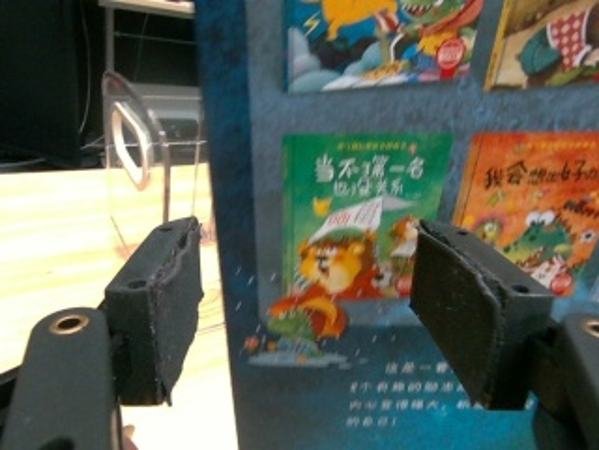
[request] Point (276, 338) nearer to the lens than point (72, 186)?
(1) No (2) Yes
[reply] (2) Yes
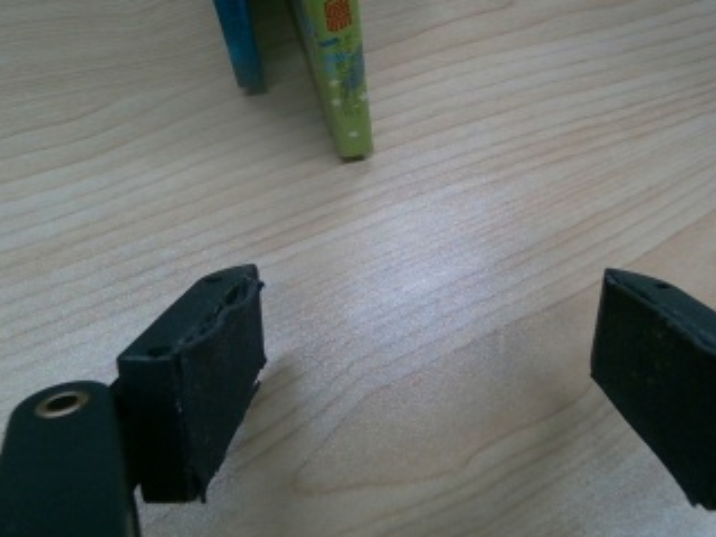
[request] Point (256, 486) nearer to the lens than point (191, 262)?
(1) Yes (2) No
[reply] (1) Yes
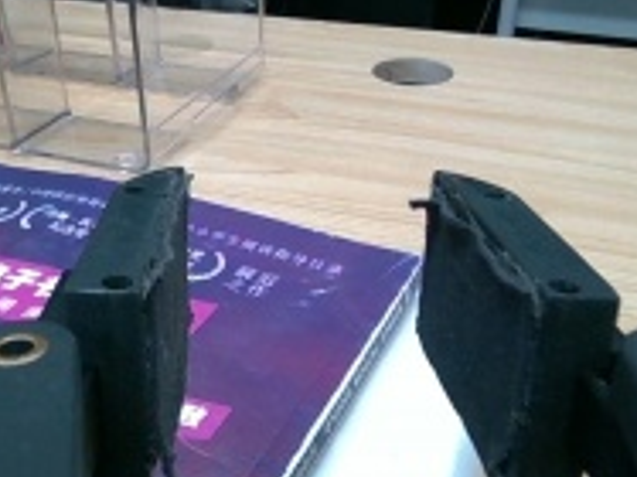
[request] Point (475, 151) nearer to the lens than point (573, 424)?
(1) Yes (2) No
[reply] (2) No
